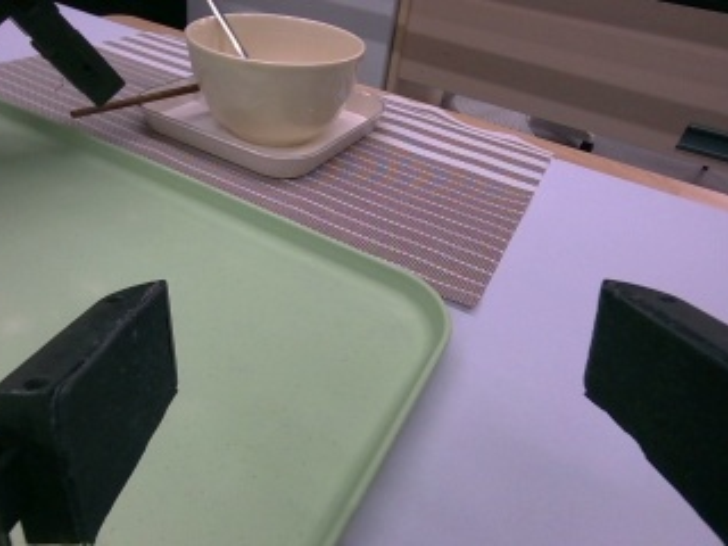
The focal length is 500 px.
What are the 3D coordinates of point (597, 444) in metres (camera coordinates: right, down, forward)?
(0.090, 0.066, 0.194)

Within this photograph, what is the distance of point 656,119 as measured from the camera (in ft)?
4.187

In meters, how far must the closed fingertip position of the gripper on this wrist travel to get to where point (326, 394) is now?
0.089

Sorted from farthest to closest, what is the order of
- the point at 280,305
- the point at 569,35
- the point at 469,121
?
the point at 569,35 → the point at 469,121 → the point at 280,305

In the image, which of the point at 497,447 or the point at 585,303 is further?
the point at 585,303

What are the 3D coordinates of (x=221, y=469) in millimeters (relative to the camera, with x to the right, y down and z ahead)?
(-47, 64, 160)

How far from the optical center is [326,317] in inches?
8.80

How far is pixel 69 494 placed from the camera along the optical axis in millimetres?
59

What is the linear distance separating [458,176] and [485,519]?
249 millimetres

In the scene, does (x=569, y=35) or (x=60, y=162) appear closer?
(x=60, y=162)

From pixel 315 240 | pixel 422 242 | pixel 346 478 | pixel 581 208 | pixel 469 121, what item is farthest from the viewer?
pixel 469 121

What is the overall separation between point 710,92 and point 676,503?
52.42 inches

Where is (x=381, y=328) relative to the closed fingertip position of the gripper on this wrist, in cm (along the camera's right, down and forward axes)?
(0.5, 1.9, 11.0)

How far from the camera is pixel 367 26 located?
1.449m

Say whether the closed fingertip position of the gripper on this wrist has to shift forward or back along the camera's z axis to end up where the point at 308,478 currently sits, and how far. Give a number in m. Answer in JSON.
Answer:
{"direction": "forward", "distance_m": 0.050}

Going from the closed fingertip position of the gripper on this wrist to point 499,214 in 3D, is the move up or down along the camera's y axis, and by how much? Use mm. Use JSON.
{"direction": "up", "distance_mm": 44}

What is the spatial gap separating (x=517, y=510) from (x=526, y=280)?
13.3 cm

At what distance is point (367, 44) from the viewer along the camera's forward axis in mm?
1473

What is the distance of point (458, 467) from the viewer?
17.7 centimetres

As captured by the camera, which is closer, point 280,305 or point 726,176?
point 280,305

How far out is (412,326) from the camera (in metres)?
0.227

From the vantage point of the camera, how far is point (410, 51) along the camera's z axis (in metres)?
1.465

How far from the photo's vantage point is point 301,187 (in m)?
0.313

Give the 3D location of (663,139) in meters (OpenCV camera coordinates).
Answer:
(0.762, -0.340, 1.295)

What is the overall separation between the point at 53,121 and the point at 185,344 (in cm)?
21.2

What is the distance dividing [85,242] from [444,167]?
24.5cm

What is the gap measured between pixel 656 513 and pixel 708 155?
54.40 inches
